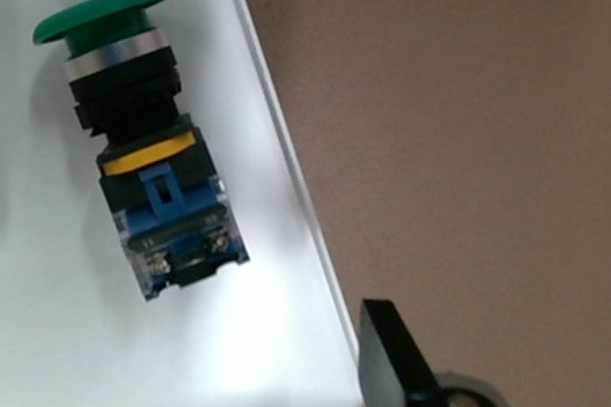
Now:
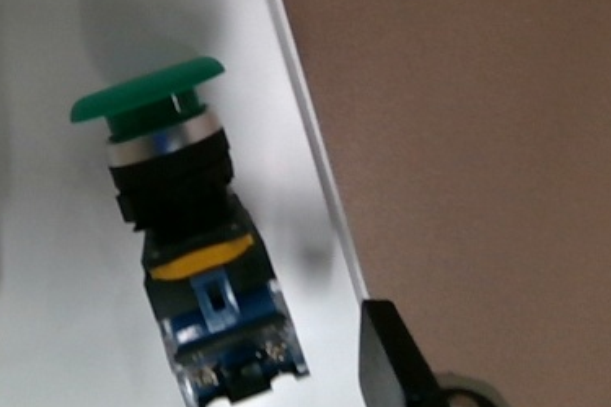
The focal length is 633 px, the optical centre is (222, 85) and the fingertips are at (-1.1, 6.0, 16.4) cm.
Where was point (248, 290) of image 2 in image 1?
[193, 186]
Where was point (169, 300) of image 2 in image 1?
[122, 194]
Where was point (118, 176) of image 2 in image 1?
[76, 89]
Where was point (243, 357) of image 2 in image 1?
[191, 247]
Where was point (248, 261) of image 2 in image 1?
[192, 158]
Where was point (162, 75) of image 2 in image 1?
out of view
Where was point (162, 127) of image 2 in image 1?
[112, 42]
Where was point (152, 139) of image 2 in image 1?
[103, 52]
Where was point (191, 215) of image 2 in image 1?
[141, 121]
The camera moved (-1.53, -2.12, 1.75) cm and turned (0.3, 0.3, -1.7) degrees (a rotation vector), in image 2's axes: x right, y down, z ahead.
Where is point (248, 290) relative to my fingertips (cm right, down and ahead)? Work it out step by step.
Match in image 1: (193, 186)
Lens distortion: small
Without the rotation = (193, 186) rotated by (-0.3, -0.3, 1.7) degrees = (187, 188)
Parallax in y = 188 - 290 = -102 px
Pixels from centre = 188 - 85 = 103 px
Depth = (focal length * move down - pixels from centre * move ahead) / parallax = (633 * (-2.12) - 103 * 1.75) / (-102) = (-1341.96 - 180.25) / (-102) = -1522.21 / (-102) = 14.9 cm
Right of the camera = (x - centre x) * depth / focal length = (248 - 222) * 14.9 / 633 = 0.6 cm
Down from the camera = (y - centre y) * depth / focal length = (290 - 85) * 14.9 / 633 = 4.8 cm
From the fingertips = (right, down, depth) - fingertips = (0.6, 4.8, 14.9) - (-1.1, 6.0, 16.4) = (1.7, -1.2, -1.5) cm
Between the fingers? maybe
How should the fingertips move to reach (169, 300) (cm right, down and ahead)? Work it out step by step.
Match in image 1: (122, 194)
Lens distortion: small
Without the rotation = (122, 194) rotated by (-0.3, -0.3, 1.7) degrees = (115, 194)
Parallax in y = 194 - 300 = -106 px
Pixels from centre = 194 - 85 = 109 px
Depth = (focal length * move down - pixels from centre * move ahead) / parallax = (633 * (-2.12) - 109 * 1.75) / (-106) = (-1341.96 - 190.75) / (-106) = -1532.71 / (-106) = 14.5 cm
Right of the camera = (x - centre x) * depth / focal length = (169 - 222) * 14.5 / 633 = -1.2 cm
Down from the camera = (y - centre y) * depth / focal length = (300 - 85) * 14.5 / 633 = 4.9 cm
From the fingertips = (right, down, depth) - fingertips = (-1.2, 4.9, 14.5) - (-1.1, 6.0, 16.4) = (-0.1, -1.1, -1.9) cm
Between the fingers? maybe
